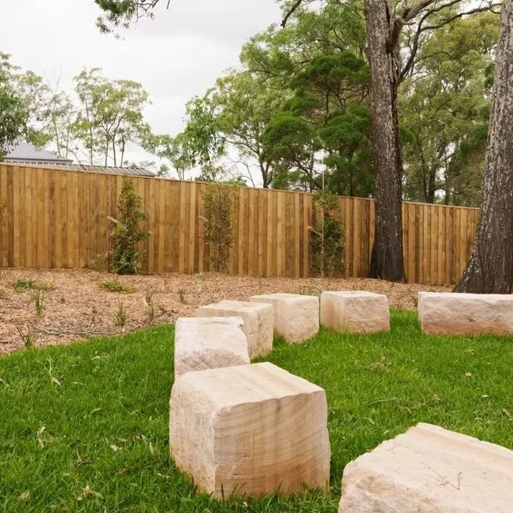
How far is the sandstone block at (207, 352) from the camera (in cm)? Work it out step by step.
Endpoints: (174, 348), (248, 348)
Actual size ~ 35.3 cm
Size in the image = 248 - 174 = 74 px
Focal length ~ 530 px
Depth = focal length * actual size / size in the image = 530 * 35.3 / 74 = 252.8 cm
